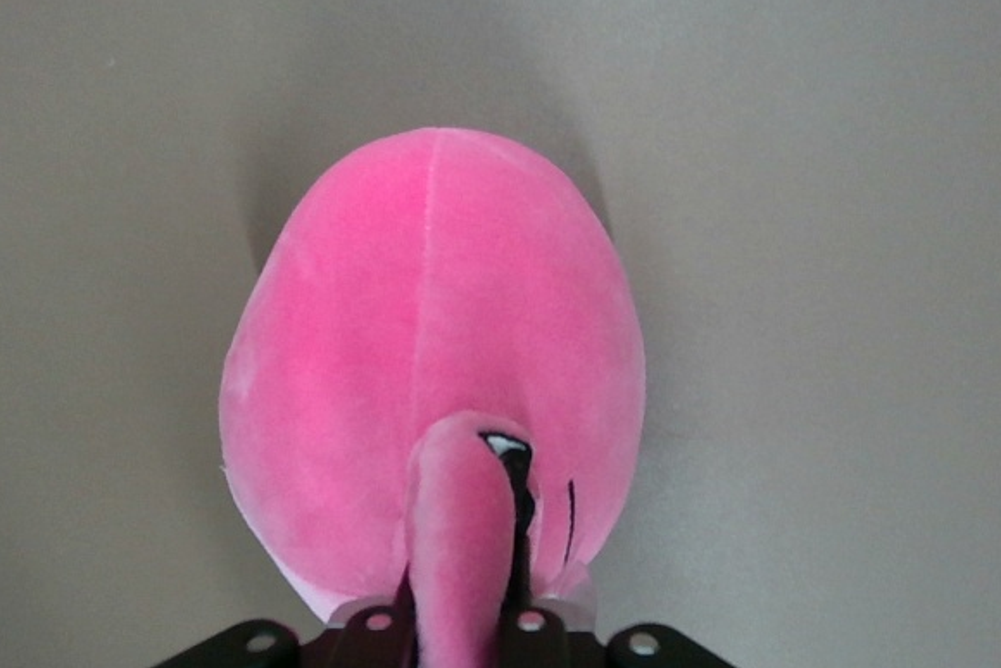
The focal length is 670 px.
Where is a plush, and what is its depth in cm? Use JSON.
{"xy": [437, 323], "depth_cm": 16.0}
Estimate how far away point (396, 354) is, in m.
0.160
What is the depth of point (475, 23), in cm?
24.8
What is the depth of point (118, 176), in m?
0.285
